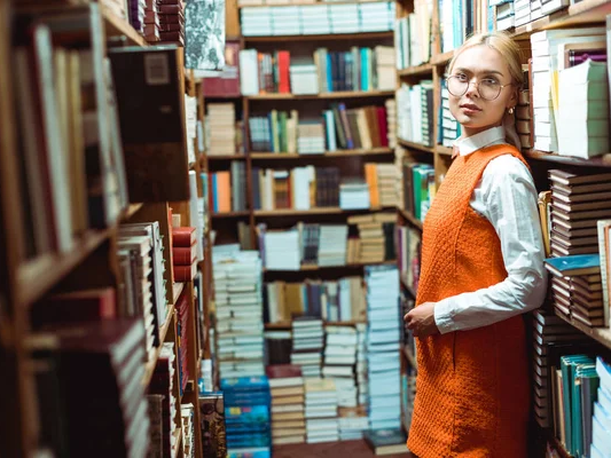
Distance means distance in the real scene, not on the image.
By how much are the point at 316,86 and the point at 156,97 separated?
10.9 ft

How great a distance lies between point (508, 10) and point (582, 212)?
73cm

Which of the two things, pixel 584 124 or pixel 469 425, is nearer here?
pixel 584 124

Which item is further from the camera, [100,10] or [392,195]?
[392,195]

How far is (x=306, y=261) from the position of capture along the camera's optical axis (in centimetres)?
491

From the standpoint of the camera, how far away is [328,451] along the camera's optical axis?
4.54 metres

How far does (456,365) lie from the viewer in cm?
222

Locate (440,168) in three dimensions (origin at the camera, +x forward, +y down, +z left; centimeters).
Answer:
(324, -25, -57)

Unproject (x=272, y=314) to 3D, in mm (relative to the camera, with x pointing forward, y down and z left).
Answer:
(4878, 546, 213)

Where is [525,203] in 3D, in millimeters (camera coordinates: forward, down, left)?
(2040, -69, -588)

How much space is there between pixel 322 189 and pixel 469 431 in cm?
283

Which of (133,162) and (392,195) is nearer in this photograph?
(133,162)

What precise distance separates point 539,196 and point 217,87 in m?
2.91

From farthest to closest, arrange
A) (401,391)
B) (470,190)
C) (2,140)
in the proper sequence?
(401,391) > (470,190) > (2,140)

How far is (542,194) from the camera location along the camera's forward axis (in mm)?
2168

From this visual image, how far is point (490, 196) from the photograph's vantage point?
6.84 ft

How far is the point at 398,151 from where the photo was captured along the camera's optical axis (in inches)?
179

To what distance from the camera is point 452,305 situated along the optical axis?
7.05 feet

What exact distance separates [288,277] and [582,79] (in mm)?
3603

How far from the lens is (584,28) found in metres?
1.98

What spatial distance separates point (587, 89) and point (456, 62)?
2.06 ft

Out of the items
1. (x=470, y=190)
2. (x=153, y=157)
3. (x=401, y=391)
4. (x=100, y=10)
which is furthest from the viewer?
(x=401, y=391)

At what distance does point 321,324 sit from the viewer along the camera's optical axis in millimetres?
4856
